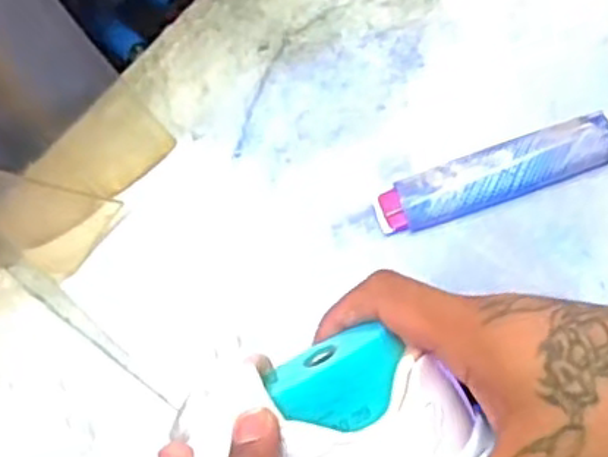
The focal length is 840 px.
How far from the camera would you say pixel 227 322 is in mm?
437

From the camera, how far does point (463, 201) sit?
0.415m

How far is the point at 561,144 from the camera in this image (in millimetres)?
410

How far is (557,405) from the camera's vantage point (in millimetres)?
287

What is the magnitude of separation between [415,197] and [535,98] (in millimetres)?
83

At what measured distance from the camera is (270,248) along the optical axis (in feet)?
1.449

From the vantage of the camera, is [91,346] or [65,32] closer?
[65,32]

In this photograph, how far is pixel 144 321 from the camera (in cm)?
44.1

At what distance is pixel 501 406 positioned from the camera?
300 millimetres

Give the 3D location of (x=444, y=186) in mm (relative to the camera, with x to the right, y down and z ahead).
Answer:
(70, -21, 415)

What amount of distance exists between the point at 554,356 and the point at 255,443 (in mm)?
112

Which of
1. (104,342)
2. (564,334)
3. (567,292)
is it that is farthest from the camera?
(104,342)

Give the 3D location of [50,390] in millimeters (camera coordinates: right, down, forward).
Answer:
(-123, 81, 439)

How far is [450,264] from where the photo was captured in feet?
1.365

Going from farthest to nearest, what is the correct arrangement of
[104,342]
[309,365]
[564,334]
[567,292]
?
[104,342] → [567,292] → [309,365] → [564,334]

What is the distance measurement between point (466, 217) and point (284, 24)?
144 millimetres

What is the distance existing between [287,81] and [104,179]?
0.107 m

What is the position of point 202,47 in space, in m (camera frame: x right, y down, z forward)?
(-0.052, -0.096, 0.472)

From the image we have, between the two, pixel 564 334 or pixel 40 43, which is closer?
pixel 564 334

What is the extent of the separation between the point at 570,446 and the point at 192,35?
30.4cm

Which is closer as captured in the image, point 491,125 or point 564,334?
point 564,334

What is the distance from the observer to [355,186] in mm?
435
